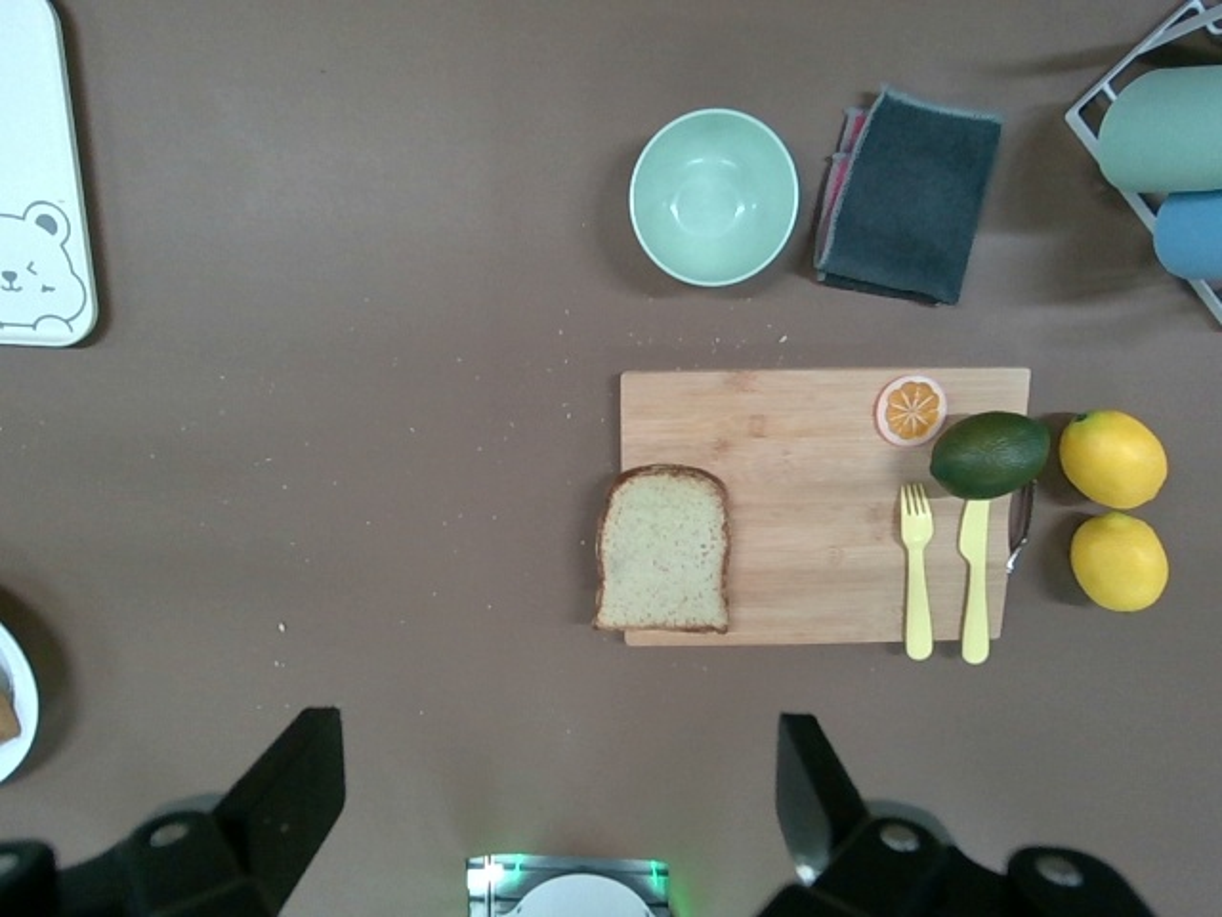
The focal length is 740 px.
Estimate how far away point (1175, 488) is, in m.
0.617
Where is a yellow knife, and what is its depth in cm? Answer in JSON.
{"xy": [974, 530], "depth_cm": 61.1}
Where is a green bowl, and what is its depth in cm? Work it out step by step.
Location: (715, 176)
Endpoints: (715, 109), (715, 285)
Size in the image = 285 - 109 = 176 px
Real size ~ 12.1 cm
Distance = focal length * real size / size in the image = 740 * 12.1 / 176 = 50.9 cm
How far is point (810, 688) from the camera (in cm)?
66.4
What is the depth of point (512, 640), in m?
0.659
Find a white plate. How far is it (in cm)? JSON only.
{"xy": [20, 686], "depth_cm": 64.6}
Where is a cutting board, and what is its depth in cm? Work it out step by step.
Location: (791, 440)
Endpoints: (823, 369), (828, 642)
Size in the image = sqrt((828 - 823)**2 + (642 - 369)**2) = 273 px
Real size ~ 23.7 cm
Distance = focal length * real size / size in the image = 740 * 23.7 / 273 = 64.2 cm
